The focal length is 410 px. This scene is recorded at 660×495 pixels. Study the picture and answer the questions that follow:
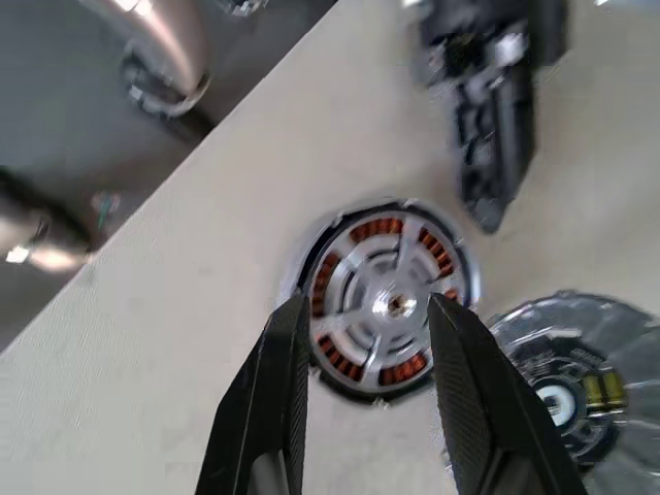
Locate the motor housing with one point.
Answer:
(384,299)

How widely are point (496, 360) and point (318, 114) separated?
161 mm

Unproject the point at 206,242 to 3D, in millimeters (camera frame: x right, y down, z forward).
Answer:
(-55, -1, 189)

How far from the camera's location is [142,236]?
0.18 meters

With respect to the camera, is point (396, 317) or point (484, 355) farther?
point (396, 317)

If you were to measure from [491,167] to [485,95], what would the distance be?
0.03 metres

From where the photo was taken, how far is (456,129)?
8.47 inches

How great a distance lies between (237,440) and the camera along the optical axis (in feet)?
0.20

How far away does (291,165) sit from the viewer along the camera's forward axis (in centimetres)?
19.9

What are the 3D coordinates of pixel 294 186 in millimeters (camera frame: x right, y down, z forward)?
(-15, -29, 199)

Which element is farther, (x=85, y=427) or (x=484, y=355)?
(x=85, y=427)

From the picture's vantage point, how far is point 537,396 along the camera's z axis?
2.66 inches

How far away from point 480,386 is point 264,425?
0.04 meters

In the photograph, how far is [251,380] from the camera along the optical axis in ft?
0.23

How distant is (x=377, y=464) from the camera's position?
20.3 cm

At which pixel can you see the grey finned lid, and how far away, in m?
[565, 373], 0.115 m

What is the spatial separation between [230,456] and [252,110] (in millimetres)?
169

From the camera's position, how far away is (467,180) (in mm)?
213
